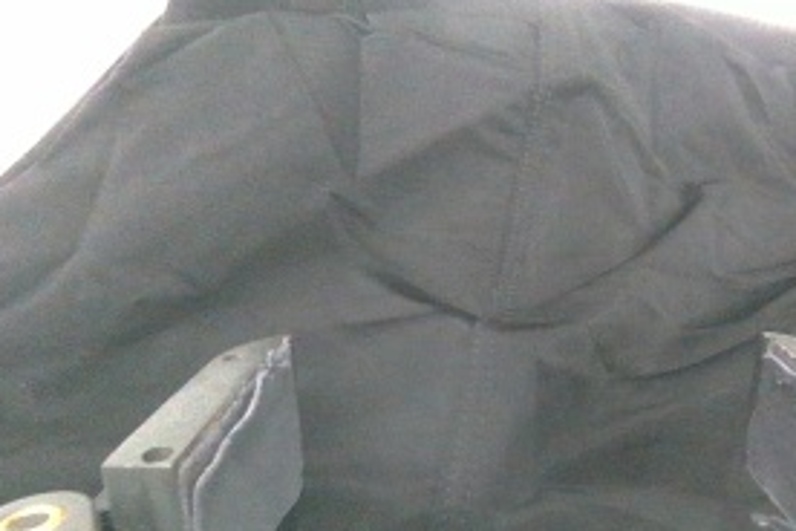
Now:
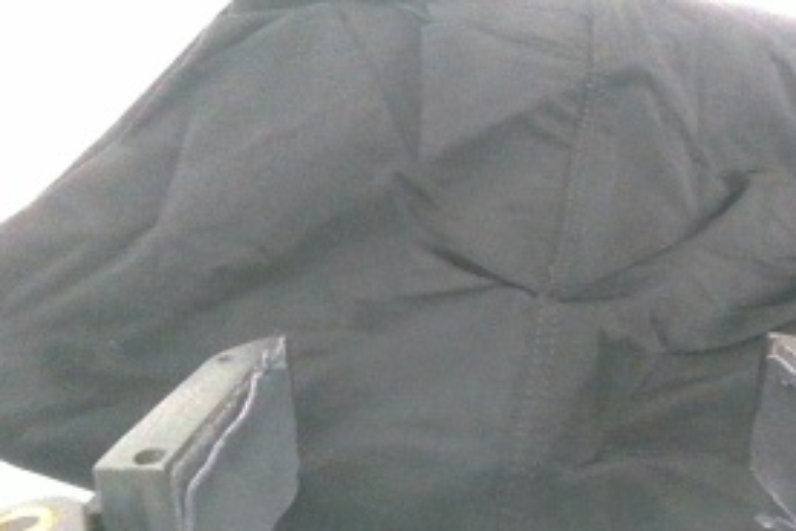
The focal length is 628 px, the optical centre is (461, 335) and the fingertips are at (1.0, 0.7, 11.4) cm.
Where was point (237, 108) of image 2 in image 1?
[167, 125]
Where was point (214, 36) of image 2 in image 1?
[144, 49]
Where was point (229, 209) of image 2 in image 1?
[154, 235]
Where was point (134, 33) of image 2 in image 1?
[62, 46]
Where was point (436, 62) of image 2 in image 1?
[376, 74]
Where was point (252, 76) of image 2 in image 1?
[183, 92]
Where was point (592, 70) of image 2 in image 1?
[539, 81]
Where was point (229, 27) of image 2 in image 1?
[159, 40]
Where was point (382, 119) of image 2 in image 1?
[318, 136]
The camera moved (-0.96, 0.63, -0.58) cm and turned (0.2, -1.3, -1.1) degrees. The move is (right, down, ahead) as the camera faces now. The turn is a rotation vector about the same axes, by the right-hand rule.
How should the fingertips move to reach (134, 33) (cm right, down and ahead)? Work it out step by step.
Same point in image 1: (62, 46)
Lens distortion: small
With the camera's turn undone = (62, 46) rotated by (-0.2, 1.3, 1.1) degrees = (88, 45)
Shift in x = 88 - 134 = -46 px
Pixels from centre = 88 - 461 = -373 px
Depth = (focal length * move right - pixels from centre * move ahead) / shift = (628 * (-0.96) - (-373) * (-0.58)) / (-46) = (-602.88 - 216.34) / (-46) = -819.22 / (-46) = 17.8 cm
Right of the camera: about -9.4 cm
Down from the camera: about -8.7 cm
Offset = (right, down, depth) - fingertips = (-9.4, -8.7, 17.8) - (1.0, 0.7, 11.4) = (-10.4, -9.4, 6.4) cm
Between the fingers? no
